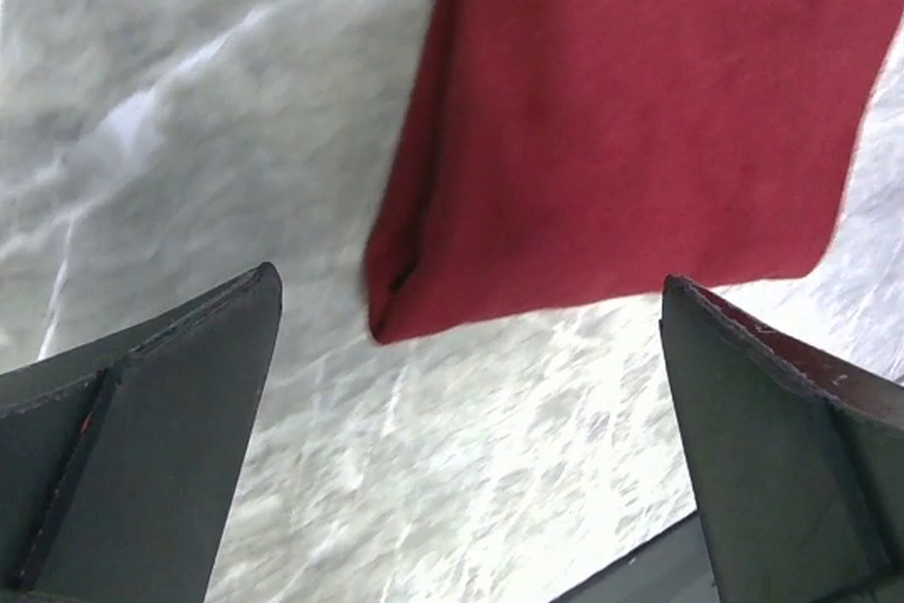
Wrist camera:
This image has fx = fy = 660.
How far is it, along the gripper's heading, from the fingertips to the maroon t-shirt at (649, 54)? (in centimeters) around 9.2 centimeters
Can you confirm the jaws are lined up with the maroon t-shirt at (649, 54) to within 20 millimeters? no
